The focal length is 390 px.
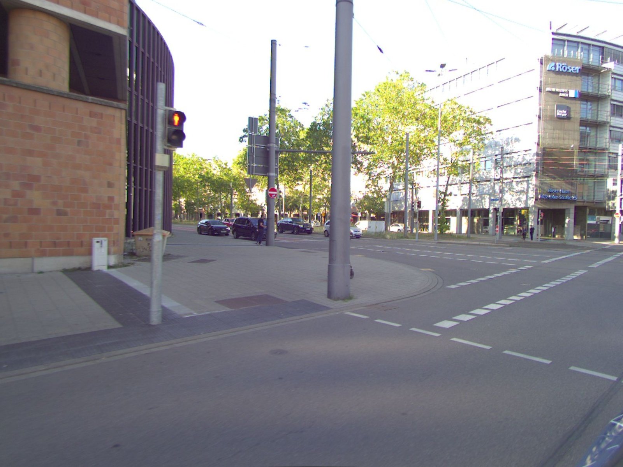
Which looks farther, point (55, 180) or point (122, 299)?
point (55, 180)

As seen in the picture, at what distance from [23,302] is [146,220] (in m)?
15.3

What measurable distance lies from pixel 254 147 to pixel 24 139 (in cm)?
1364

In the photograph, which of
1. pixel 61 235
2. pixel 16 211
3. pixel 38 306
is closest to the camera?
pixel 38 306

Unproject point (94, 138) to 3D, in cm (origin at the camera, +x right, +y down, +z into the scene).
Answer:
(-590, -250, 1051)

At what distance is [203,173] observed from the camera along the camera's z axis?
60296mm

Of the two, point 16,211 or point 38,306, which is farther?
point 16,211

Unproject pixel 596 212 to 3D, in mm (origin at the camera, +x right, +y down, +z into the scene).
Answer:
(37965, -2693, 51330)

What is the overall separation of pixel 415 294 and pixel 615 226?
193 ft

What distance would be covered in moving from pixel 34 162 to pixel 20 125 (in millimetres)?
882

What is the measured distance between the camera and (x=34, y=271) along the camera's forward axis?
9687mm

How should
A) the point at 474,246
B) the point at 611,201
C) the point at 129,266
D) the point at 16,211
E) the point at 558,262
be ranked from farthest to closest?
the point at 611,201 > the point at 474,246 > the point at 558,262 > the point at 129,266 > the point at 16,211

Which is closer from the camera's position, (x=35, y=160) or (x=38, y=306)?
(x=38, y=306)

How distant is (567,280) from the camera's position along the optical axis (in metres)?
11.0

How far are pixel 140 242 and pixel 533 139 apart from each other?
4998 cm

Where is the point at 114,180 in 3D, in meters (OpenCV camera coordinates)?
(-5.55, -1.44, 10.90)

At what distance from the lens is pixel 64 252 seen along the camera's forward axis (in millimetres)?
10141

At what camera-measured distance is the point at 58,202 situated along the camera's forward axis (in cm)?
1001

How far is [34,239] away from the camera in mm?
9680

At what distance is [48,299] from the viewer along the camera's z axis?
22.8 ft

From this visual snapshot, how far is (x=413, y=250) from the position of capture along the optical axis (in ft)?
67.6

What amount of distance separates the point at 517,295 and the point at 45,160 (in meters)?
11.7

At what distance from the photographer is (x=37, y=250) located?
9.75m
